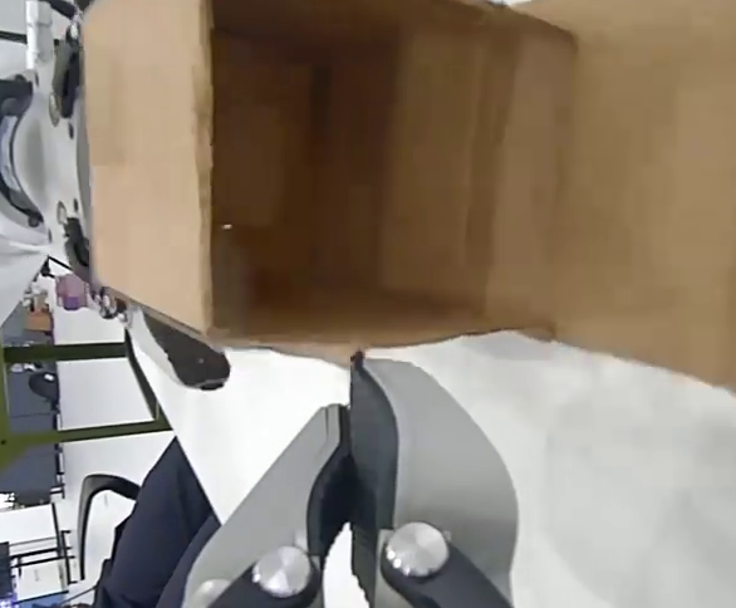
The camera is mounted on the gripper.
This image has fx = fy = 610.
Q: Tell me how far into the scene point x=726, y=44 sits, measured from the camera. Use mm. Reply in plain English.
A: Somewhere near 107 mm.
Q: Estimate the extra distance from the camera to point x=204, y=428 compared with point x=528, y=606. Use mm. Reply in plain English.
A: Depth difference is 291 mm.
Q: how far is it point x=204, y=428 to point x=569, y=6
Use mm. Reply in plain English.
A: That's roughly 393 mm.
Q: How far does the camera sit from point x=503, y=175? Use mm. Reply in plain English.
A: The camera is 147 mm from point x=503, y=175.
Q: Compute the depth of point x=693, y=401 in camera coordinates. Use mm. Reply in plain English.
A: Approximately 118 mm.
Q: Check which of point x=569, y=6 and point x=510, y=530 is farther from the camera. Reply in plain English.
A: It's point x=569, y=6.
